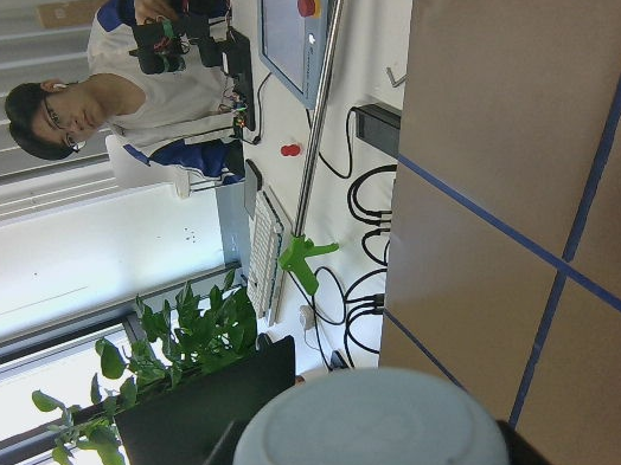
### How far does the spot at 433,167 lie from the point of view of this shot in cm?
58.7 centimetres, roughly.

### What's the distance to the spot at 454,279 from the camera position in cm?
Close to 61.2 centimetres.

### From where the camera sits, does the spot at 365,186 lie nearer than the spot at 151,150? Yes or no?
yes

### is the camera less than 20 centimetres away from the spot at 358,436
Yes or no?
yes

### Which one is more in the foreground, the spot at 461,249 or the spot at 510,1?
It's the spot at 510,1.

